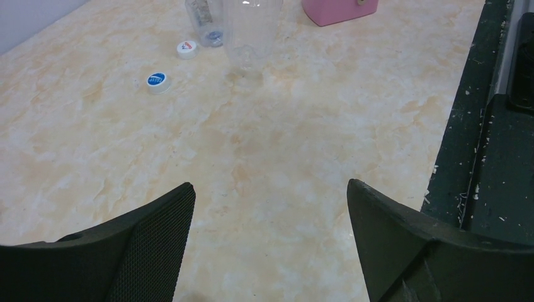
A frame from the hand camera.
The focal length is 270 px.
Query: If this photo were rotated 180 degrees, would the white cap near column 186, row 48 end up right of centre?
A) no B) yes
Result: B) yes
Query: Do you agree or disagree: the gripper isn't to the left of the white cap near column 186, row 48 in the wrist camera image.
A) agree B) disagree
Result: A) agree
